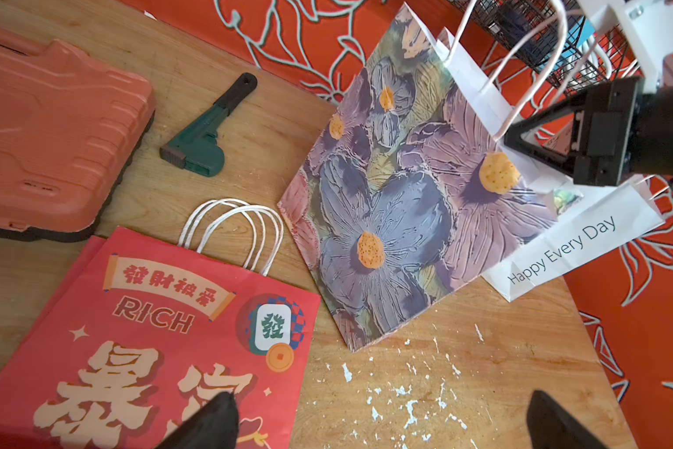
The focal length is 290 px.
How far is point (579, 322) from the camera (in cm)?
69.6
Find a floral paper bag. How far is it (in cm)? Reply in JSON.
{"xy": [408, 206], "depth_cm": 26.4}
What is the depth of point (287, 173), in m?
0.451
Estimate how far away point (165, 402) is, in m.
0.245
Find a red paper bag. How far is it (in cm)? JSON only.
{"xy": [169, 328], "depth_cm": 26.9}
